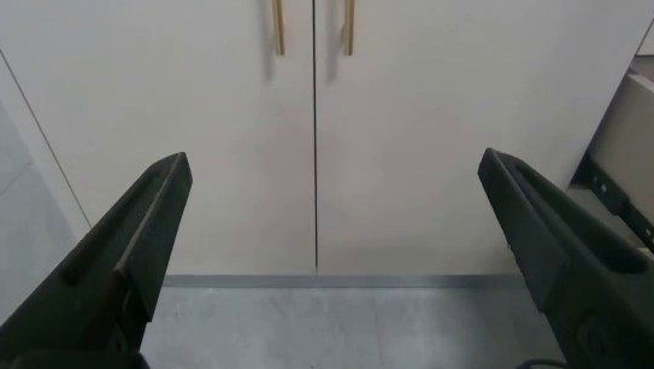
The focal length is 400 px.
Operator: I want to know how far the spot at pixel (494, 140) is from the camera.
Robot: 57.6 cm
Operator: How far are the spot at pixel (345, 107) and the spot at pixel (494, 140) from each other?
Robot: 22.4 cm
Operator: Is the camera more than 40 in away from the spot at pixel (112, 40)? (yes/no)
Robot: No
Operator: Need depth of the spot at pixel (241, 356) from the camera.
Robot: 74.5 cm
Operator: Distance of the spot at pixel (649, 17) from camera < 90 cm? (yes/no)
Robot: Yes
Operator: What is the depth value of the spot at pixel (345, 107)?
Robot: 53.6 cm
